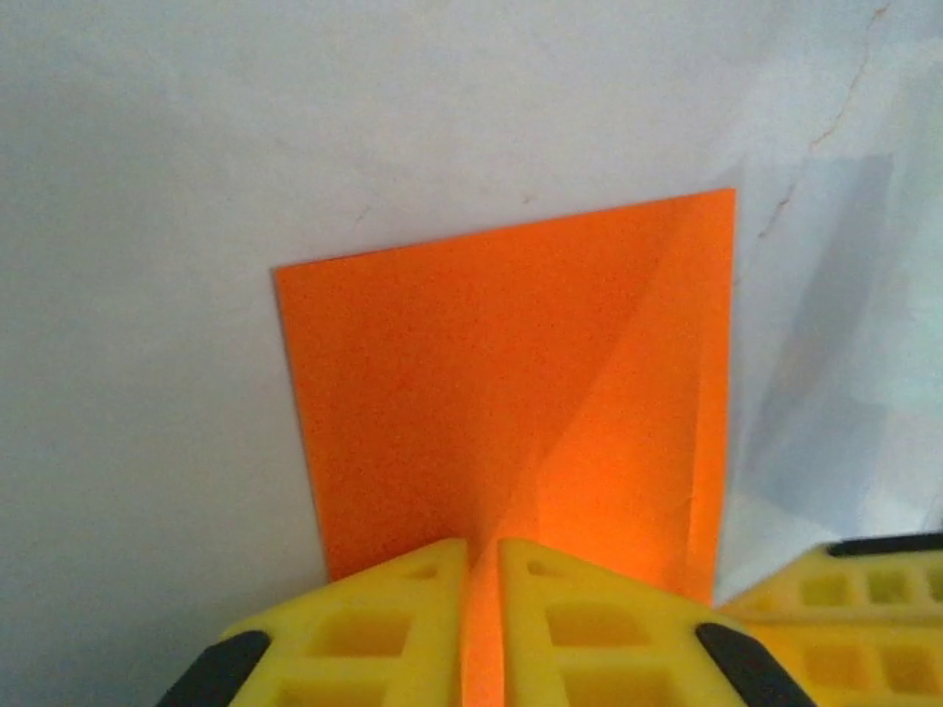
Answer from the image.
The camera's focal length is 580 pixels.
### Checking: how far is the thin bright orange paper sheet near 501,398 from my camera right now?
3.6 inches.

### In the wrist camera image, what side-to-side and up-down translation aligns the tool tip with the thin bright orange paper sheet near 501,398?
Right 0.1 inches, then up 1.0 inches.

